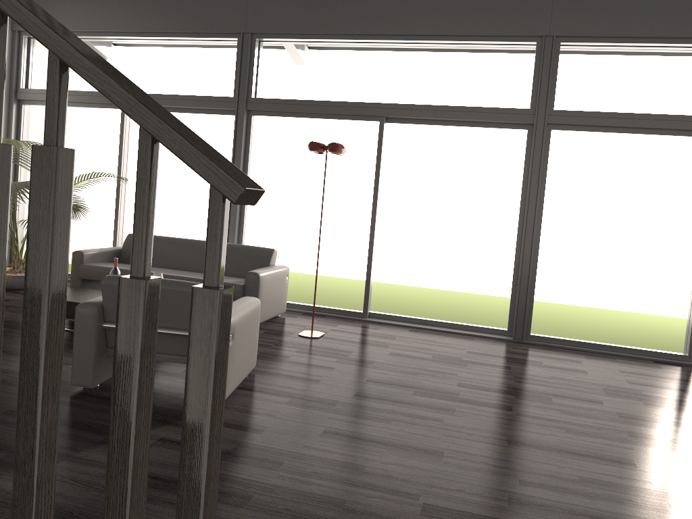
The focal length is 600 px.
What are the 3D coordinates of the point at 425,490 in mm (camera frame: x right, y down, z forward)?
(357, 1145, 2694)

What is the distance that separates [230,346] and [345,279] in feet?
21.1

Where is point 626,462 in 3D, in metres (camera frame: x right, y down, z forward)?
(1.51, 1.21, 3.21)

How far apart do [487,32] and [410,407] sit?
13.1ft

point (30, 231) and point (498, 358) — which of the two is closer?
point (30, 231)

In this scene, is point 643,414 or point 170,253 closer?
point 643,414

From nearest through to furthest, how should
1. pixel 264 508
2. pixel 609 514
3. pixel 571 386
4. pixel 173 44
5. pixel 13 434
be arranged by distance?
pixel 264 508 < pixel 609 514 < pixel 13 434 < pixel 571 386 < pixel 173 44

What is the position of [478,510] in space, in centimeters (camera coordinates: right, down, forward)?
(57, 117, 256)

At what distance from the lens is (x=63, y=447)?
2827 mm

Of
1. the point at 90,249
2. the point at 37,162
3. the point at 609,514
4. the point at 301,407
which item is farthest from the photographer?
the point at 90,249

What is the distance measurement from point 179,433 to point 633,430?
2740mm

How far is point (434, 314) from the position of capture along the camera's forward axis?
7285mm

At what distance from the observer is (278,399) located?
147 inches

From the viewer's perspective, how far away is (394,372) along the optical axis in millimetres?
4596

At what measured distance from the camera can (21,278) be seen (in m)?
6.47

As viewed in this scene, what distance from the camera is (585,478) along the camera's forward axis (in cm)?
297

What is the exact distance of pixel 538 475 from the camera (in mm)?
2958

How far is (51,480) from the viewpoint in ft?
3.02

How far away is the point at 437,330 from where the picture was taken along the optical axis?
6.29 meters

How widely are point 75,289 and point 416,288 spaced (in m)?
5.36

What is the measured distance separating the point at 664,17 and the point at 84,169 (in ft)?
25.8

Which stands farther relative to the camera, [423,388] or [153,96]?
[153,96]

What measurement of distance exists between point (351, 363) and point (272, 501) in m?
2.29
